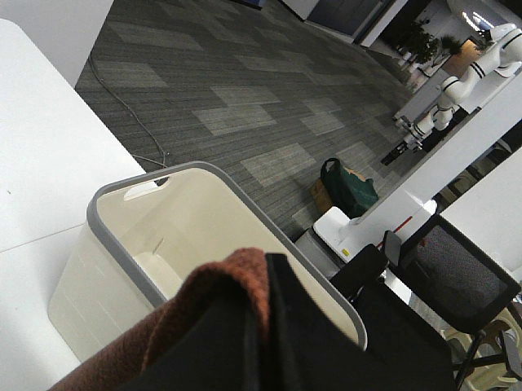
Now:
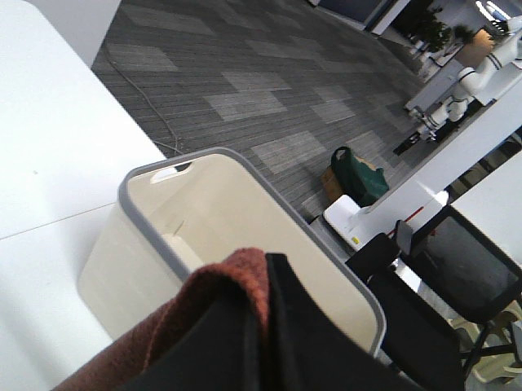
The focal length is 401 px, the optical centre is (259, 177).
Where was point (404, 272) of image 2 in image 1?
[394, 284]
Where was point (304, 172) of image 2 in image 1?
[294, 184]
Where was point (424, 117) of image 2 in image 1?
[410, 127]
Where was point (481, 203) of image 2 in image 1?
[470, 211]
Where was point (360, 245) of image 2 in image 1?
[350, 257]
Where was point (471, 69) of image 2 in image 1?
[455, 78]
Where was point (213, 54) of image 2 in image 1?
[201, 68]
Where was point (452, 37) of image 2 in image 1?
[439, 48]
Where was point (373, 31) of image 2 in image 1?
[361, 43]
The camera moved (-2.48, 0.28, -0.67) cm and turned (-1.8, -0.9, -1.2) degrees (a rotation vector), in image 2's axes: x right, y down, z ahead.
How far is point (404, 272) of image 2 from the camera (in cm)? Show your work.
Match in image 1: (394, 284)
Lens distortion: small
Without the rotation = (394, 284) rotated by (1.8, 0.9, 1.2) degrees = (398, 274)
Parallax in x = 398 - 404 = -6 px, too small to triangulate
Depth: about 222.8 cm
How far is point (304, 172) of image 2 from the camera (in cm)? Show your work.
Match in image 1: (294, 184)
Lens distortion: small
Without the rotation = (294, 184) rotated by (1.8, 0.9, 1.2) degrees = (300, 172)
Parallax in x = 300 - 304 = -4 px, too small to triangulate
Depth: about 288.7 cm
